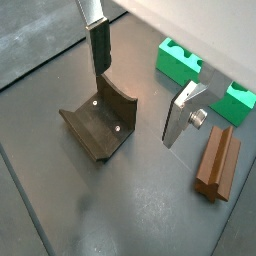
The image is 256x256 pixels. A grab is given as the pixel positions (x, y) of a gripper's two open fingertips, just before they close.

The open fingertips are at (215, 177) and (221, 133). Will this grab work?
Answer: No

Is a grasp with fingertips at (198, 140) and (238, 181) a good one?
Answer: Yes

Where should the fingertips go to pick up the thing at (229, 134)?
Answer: [[196, 149], [237, 177]]

